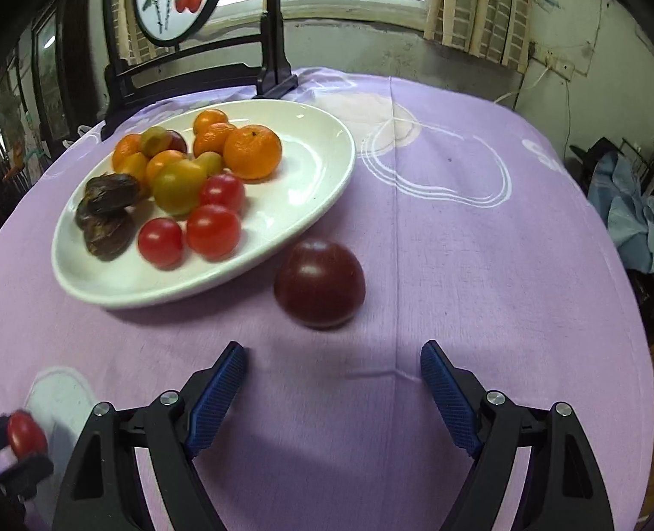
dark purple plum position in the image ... [319, 283]
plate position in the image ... [319, 163]
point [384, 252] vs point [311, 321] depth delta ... 38 millimetres
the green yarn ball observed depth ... not in this picture
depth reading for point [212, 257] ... 133 millimetres
